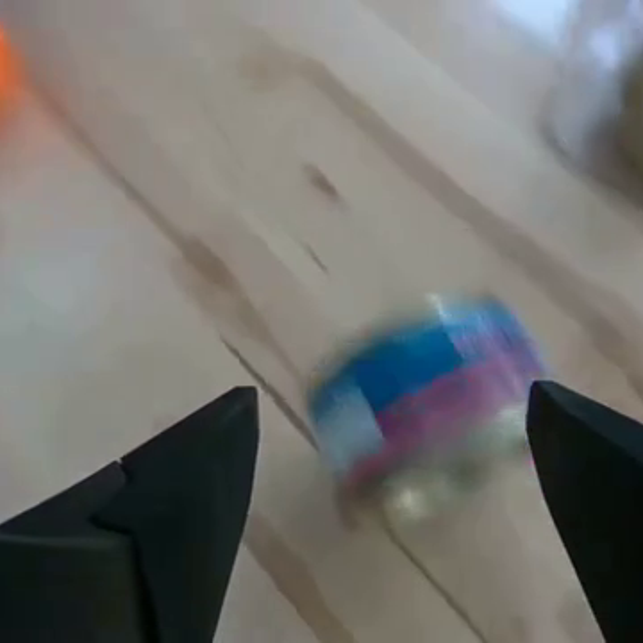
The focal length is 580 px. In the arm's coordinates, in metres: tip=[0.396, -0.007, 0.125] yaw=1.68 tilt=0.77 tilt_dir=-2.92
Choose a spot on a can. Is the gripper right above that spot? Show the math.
Can: pixel (425, 402)
Spot straight below the gripper: (410, 459)
Offset right in the picture ≈ 0.005 m
Offset up in the picture ≈ 0.016 m
Picture right, in the arm's axes = (cos(yaw), sin(yaw)) = (cos(1.68), sin(1.68)) = (-0.109, 0.994)
Picture up, in the arm's axes = (-sin(yaw), cos(yaw)) = (-0.994, -0.109)
Move = offset right × picture right + offset up × picture up = 0.005 × (-0.109, 0.994) + 0.016 × (-0.994, -0.109) = (-0.016, 0.003) m
New position = tip + move = (0.396, -0.007) + (-0.016, 0.003) = (0.380, -0.004) m
Distance to move = √((-0.016)² + 0.003²) = 0.016 m
Lined up (within 0.02 m)? 0.016 < 0.02, so yes
